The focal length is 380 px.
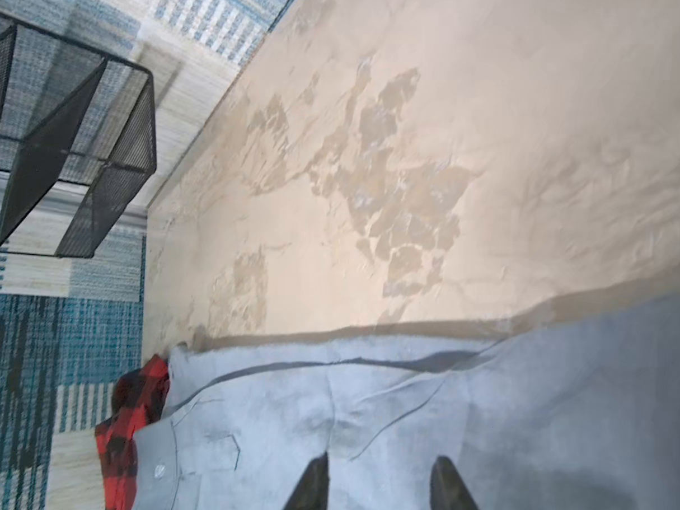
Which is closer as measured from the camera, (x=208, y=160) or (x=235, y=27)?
(x=235, y=27)

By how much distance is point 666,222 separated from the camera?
0.445 ft

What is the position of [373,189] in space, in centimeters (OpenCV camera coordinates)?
(2.6, -4.3, 27.1)

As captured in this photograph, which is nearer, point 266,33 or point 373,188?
point 373,188

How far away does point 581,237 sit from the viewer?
0.523 feet

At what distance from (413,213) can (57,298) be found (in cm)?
71.9

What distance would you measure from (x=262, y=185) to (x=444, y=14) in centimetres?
23.4

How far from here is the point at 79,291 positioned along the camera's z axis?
0.733 metres

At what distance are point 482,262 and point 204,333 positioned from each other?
0.378 metres

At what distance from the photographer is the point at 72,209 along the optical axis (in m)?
0.762

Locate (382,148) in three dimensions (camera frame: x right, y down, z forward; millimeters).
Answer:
(32, -71, 271)

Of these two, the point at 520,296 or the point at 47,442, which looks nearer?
the point at 520,296

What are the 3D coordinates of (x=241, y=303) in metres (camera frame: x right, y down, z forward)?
(-0.101, 0.048, 0.409)

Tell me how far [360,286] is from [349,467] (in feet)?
0.360

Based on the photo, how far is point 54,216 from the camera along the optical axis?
2.462ft

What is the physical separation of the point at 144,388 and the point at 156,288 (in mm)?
178

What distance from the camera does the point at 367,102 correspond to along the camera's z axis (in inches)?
11.41

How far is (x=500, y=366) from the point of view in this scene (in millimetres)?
171

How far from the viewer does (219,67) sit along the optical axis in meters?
0.513

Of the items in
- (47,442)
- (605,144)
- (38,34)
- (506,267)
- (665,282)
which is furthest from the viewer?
(47,442)

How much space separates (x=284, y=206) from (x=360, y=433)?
0.211 meters

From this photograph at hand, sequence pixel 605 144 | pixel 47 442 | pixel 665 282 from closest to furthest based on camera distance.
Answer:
pixel 665 282
pixel 605 144
pixel 47 442

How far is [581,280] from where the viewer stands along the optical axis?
157mm
